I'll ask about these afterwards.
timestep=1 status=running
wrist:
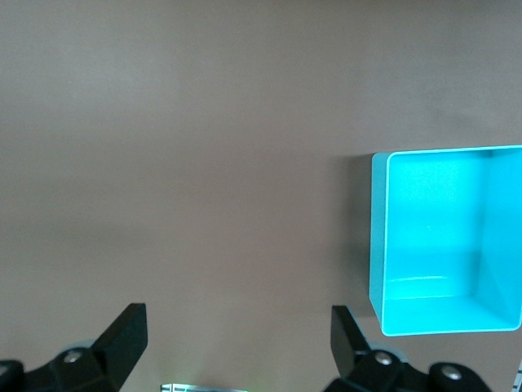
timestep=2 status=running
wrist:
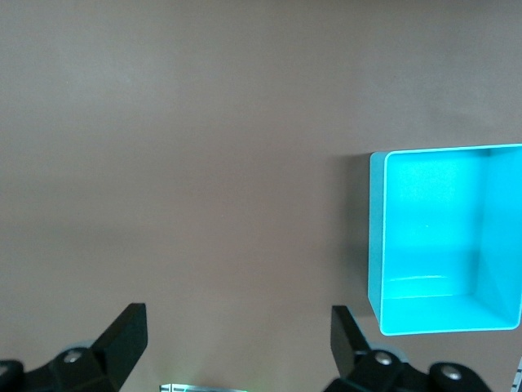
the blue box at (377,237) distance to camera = 556 mm.
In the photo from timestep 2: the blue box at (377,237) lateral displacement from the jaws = 216 mm right.
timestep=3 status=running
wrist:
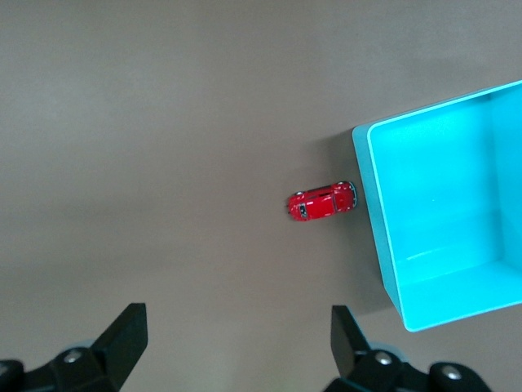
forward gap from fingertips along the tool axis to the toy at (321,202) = 332 mm.
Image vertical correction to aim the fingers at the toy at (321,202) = Up.
